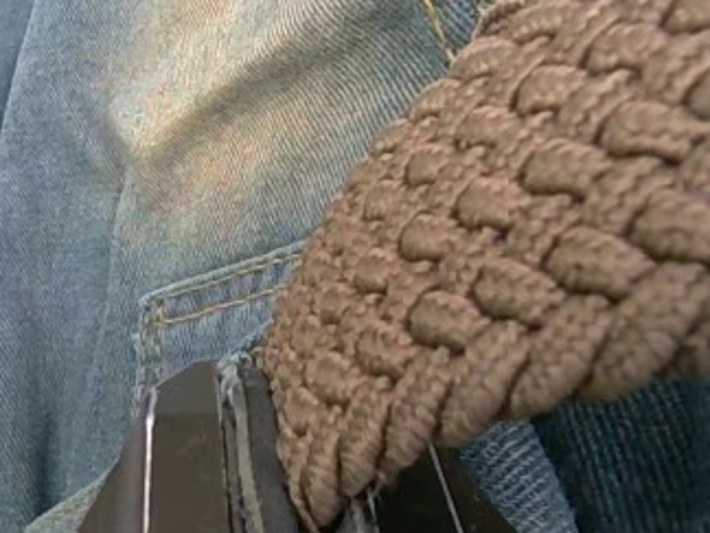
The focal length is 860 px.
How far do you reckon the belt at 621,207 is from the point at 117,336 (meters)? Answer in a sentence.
I'd say 0.137 m.

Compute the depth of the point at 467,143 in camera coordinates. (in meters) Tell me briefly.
0.068 m from the camera.

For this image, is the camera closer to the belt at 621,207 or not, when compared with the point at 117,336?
yes

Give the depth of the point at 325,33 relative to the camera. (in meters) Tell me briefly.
Close to 0.149 m.

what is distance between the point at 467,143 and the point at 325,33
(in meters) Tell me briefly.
About 0.088 m, straight-line.

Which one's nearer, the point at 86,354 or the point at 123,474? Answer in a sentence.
That's the point at 123,474.

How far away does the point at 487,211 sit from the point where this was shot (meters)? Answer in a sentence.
That's 0.064 m.

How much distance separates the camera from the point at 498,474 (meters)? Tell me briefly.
0.093 m.

